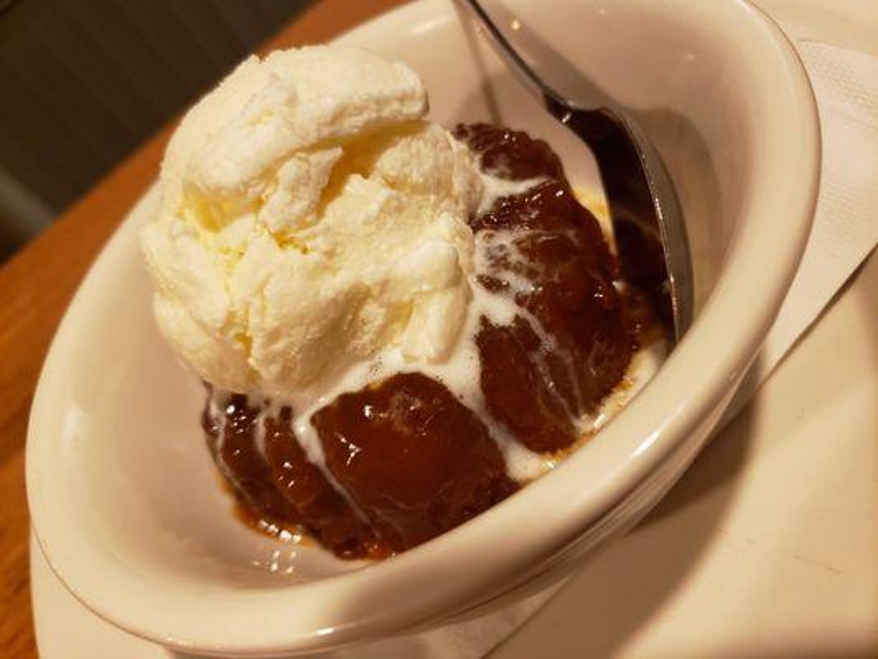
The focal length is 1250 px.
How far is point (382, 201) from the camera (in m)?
0.233
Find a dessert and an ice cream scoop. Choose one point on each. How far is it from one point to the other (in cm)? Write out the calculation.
Dessert: at (381, 299), depth ~ 23.3 cm
Ice cream scoop: at (310, 224), depth ~ 22.8 cm
Difference across the image ~ 1.8 cm
Depth difference = 23.3 - 22.8 = 0.5 cm
Total distance = sqrt(difference across the image**2 + depth difference**2) = sqrt(1.8**2 + 0.5**2) = 1.9 cm
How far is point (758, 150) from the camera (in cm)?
20.6
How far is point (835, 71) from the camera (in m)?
0.248
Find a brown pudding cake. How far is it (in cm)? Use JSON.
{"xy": [417, 417], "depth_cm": 22.5}
